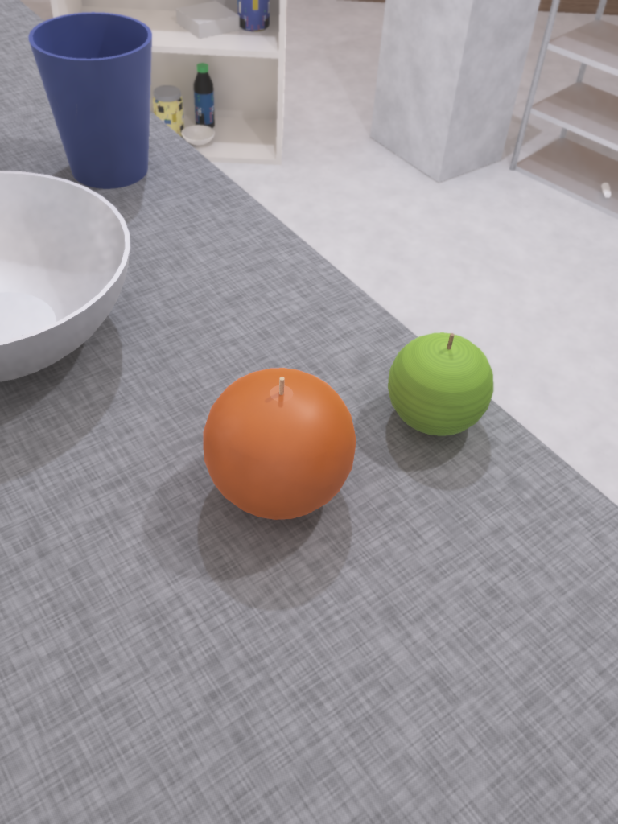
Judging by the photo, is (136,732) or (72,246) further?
(72,246)

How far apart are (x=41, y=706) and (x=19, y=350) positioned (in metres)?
0.186

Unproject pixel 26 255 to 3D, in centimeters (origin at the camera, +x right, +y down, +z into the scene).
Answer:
(-19.9, -11.0, 55.8)

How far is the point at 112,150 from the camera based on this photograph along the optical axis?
625 mm

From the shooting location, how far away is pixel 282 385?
38.8 centimetres

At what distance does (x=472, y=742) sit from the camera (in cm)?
35.4

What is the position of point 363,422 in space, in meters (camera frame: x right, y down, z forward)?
(0.033, 0.006, 0.486)

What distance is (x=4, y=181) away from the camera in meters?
0.543

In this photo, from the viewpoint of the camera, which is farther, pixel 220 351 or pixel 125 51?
pixel 125 51

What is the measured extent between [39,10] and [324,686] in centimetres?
290.3

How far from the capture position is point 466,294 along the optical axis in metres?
1.720

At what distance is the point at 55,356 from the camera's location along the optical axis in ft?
1.504

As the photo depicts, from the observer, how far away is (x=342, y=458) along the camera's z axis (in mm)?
397

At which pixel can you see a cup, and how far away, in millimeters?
(98, 92), 585 millimeters

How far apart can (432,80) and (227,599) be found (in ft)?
5.860

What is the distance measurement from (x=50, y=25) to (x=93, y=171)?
0.111 meters

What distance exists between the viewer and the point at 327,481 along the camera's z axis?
15.54 inches

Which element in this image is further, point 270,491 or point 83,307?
point 83,307
